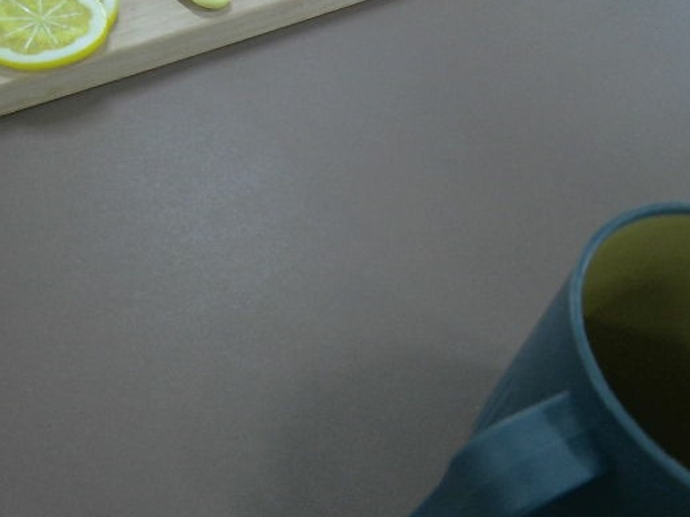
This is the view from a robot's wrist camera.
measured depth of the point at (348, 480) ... 206 mm
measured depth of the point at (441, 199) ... 289 mm
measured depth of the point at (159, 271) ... 245 mm
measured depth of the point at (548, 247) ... 279 mm
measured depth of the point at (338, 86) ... 328 mm
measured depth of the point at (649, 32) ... 401 mm
